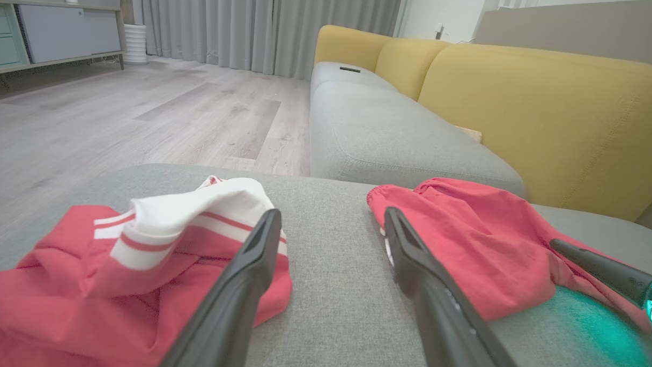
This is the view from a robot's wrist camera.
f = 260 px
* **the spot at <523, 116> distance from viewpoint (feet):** 2.6
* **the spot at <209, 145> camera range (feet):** 4.3
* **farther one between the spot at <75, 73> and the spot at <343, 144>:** spot at <75, 73>
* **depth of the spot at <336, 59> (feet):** 8.7
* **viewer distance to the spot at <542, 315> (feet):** 0.8
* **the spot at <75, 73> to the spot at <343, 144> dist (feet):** 8.4
